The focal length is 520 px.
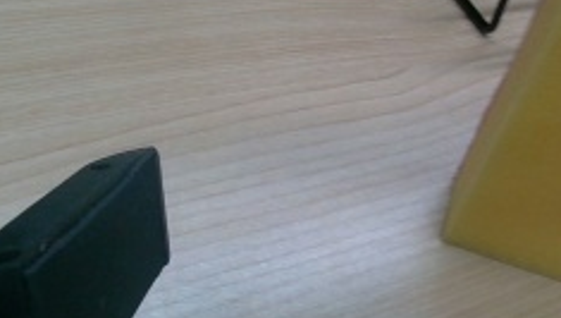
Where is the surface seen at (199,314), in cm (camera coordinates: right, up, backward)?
(-2.2, -4.4, -15.3)

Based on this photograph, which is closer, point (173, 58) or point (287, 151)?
point (287, 151)

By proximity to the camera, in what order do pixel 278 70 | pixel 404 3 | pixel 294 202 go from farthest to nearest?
pixel 404 3, pixel 278 70, pixel 294 202

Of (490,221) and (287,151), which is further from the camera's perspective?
(287,151)

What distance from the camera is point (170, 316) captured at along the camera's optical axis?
153mm

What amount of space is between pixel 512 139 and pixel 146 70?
142mm

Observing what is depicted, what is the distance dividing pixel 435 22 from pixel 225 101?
0.356 ft

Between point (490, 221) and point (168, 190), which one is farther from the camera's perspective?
point (168, 190)

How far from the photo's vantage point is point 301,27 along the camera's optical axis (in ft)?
0.751

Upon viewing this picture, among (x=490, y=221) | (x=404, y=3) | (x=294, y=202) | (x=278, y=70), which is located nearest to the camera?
(x=490, y=221)

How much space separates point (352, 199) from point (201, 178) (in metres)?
0.052

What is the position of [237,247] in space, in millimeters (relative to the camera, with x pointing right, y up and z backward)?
(-13, -27, -166)

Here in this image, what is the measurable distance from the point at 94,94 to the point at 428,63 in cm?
13.5

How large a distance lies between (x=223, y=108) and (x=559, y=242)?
0.125 meters

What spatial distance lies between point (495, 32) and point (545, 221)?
12.4 cm

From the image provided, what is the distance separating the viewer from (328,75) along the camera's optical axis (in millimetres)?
212

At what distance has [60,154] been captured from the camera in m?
0.185

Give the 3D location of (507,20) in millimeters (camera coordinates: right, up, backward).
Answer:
(111, 68, -240)

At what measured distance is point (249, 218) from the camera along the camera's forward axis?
0.172 metres

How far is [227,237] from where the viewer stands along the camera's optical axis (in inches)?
6.61

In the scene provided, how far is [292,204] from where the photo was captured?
17.6cm

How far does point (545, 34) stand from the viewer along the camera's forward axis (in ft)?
0.344

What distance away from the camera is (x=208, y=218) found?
17.2cm
